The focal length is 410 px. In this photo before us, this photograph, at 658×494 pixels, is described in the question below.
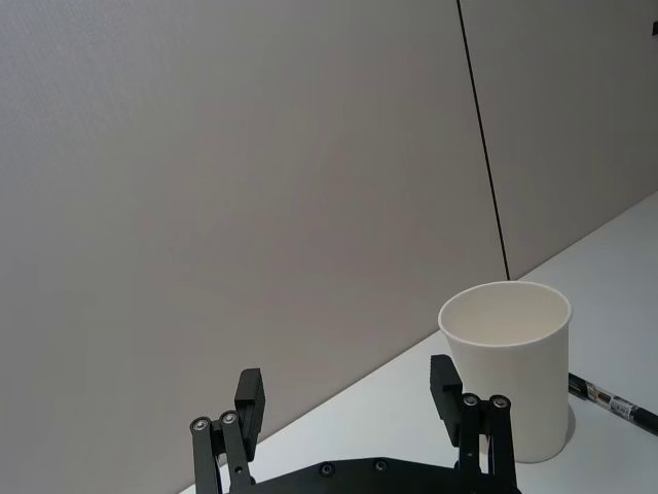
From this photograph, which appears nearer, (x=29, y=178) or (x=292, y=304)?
(x=29, y=178)

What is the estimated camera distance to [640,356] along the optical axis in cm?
35.9

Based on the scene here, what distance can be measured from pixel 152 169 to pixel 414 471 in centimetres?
29.1

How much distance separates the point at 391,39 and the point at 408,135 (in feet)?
0.322

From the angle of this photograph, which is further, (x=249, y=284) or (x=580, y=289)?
(x=580, y=289)

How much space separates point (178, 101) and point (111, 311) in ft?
0.578

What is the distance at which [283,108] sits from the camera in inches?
14.53

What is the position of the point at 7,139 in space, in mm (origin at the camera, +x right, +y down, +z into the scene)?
(-224, -71, 278)

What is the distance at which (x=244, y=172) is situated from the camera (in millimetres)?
358

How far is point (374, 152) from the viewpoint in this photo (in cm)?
41.9

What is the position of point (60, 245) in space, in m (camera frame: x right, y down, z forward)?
(-0.201, 0.003, 0.298)

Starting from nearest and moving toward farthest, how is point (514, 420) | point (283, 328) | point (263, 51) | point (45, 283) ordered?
point (514, 420), point (45, 283), point (263, 51), point (283, 328)

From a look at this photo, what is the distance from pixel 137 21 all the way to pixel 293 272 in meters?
0.242

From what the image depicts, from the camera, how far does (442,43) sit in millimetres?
445

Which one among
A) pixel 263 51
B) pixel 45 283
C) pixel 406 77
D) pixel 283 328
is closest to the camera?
pixel 45 283

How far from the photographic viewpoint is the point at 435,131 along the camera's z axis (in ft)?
1.487

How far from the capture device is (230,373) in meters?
0.367

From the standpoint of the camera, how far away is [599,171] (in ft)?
1.974

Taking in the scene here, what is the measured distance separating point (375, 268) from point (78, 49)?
31.9 cm

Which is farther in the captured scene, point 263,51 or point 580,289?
point 580,289

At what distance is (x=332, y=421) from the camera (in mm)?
382

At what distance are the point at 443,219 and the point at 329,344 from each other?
0.195m

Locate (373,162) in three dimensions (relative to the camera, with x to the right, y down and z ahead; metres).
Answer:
(0.044, -0.082, 0.419)
